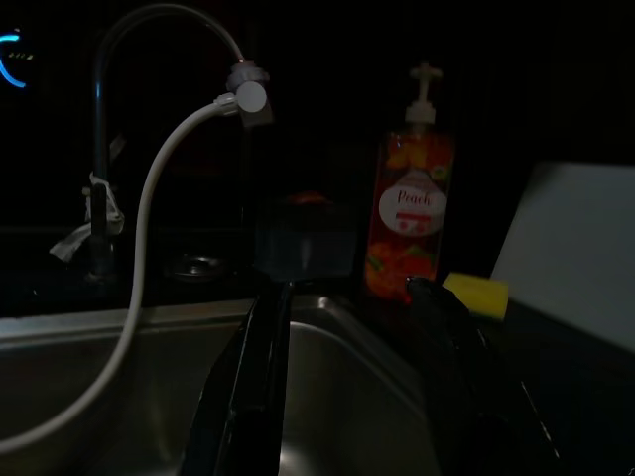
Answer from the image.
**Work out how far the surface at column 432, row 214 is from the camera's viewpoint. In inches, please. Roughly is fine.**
18 in.

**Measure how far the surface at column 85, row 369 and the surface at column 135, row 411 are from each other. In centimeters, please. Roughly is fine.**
7 cm.

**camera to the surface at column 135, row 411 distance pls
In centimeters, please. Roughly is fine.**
43 cm.

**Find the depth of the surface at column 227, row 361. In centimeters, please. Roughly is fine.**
8 cm.

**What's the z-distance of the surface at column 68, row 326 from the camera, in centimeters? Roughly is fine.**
40 cm.

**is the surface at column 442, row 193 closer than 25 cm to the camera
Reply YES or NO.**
NO.

